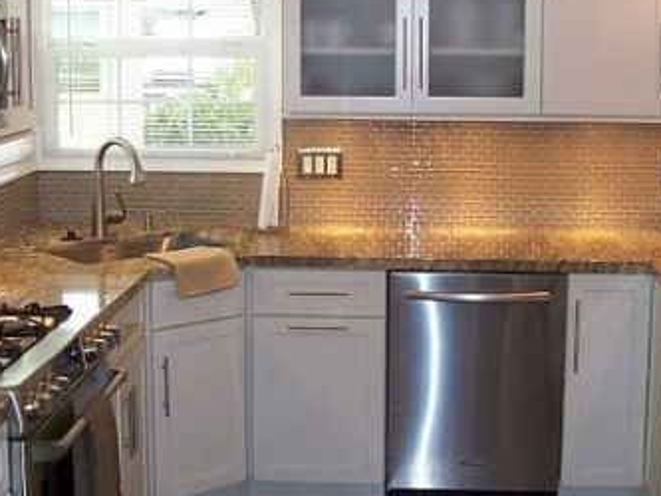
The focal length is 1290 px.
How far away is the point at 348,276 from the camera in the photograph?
4.21 meters

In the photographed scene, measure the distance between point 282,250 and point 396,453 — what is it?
2.53 ft

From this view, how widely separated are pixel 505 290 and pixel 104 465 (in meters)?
1.55

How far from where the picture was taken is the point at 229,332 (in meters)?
4.21

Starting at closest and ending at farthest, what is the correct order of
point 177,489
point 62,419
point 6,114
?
point 62,419 < point 6,114 < point 177,489

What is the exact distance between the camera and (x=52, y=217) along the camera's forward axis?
4.81 metres

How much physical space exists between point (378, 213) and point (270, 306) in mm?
698

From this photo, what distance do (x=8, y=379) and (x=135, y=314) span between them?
1120 mm

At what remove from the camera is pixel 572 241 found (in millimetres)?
4500

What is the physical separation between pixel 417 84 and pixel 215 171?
840mm

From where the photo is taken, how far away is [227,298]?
164 inches

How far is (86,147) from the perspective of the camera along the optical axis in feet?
15.6

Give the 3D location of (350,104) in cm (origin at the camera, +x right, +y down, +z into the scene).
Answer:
(7, -49, 441)

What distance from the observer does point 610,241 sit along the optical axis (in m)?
4.52

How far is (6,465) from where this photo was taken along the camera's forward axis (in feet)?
8.87

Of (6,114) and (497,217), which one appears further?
(497,217)

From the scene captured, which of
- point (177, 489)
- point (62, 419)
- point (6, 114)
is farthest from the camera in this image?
point (177, 489)

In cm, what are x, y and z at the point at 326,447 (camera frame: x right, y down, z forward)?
(-1, 66, 433)

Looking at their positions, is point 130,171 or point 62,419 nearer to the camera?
point 62,419

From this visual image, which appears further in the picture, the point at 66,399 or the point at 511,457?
the point at 511,457

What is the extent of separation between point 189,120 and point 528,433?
5.45 feet

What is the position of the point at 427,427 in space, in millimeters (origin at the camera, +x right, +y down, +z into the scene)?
(321, 593, 4297)

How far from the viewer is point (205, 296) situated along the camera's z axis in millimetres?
4085
